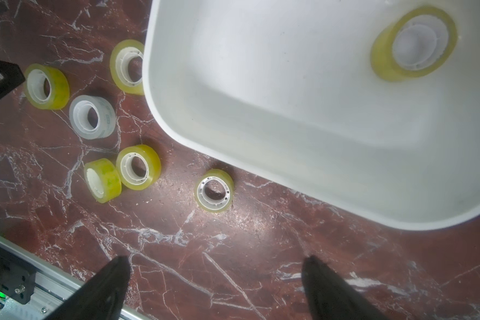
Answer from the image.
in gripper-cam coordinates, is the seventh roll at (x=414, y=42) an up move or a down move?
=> up
